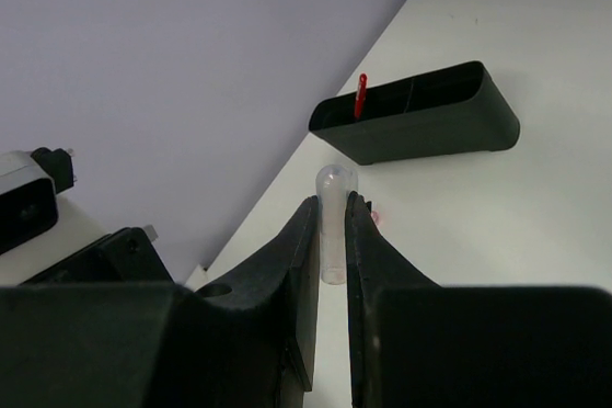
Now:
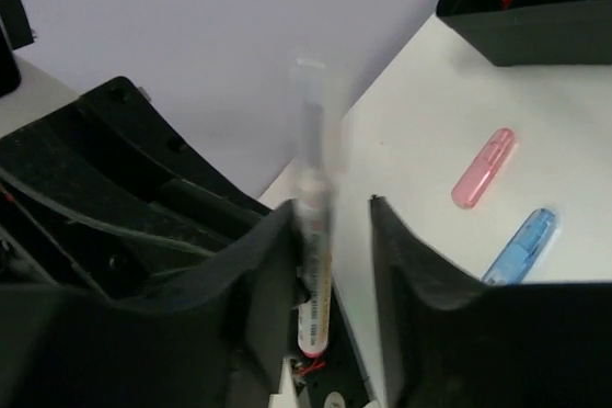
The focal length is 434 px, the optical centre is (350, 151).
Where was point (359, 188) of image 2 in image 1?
hidden
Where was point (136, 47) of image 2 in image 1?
hidden
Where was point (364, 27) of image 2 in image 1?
[254, 145]
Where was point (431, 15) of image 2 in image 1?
[308, 132]
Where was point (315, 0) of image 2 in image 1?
[212, 124]
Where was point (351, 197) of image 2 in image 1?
hidden
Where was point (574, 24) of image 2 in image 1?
[401, 129]
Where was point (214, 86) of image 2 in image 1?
[118, 203]
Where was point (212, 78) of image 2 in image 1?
[117, 196]
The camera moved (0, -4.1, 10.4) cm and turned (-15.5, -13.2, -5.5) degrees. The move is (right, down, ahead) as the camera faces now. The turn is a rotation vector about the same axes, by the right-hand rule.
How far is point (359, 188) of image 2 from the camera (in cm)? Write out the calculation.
Match in image 1: hidden, so can't triangulate
Estimated depth ~ 54.8 cm
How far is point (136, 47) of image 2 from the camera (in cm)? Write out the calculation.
Match in image 1: hidden, so can't triangulate
Estimated depth ~ 53.0 cm
